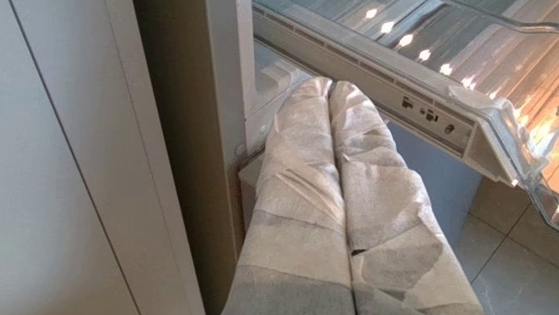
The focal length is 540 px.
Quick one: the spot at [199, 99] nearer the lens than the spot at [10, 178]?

nope

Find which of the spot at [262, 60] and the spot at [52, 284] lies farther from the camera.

the spot at [262, 60]

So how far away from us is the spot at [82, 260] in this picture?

39.8 centimetres

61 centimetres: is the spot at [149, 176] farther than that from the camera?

nope

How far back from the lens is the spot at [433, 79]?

35.9 centimetres

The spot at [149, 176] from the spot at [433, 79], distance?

21.9 centimetres

